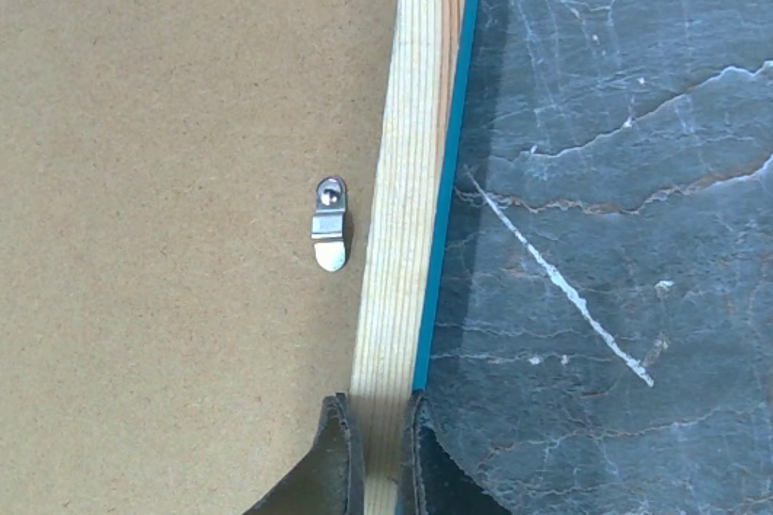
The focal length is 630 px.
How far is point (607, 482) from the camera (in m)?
0.153
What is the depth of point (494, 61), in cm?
15.3
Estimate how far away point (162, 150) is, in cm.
16.5
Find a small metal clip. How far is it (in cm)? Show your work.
Pixel: (329, 192)
Edges: (328, 269), (330, 176)
Apparent size = √((330 - 328)² + (269 - 176)²) = 93 px
Physical size ≈ 2.3 cm
Distance from the camera = focal length · physical size / apparent size = 630 · 2.3 / 93 = 15.6 cm
